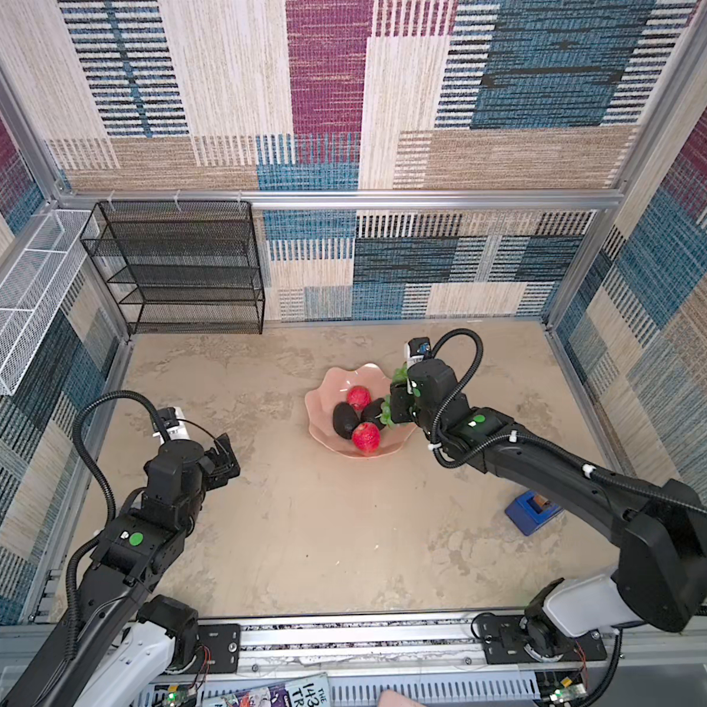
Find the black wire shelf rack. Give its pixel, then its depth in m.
(168, 272), 1.141 m
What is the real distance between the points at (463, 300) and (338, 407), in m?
0.497
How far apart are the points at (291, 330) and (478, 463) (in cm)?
71.8
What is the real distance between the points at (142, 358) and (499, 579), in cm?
95.8
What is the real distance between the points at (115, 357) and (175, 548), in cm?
82.9
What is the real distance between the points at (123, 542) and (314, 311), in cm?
84.0
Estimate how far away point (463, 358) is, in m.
1.162
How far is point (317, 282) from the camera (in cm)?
117.7
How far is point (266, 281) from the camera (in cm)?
116.5
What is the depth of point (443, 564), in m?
0.841
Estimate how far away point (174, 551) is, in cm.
54.3
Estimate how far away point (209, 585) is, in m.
0.815
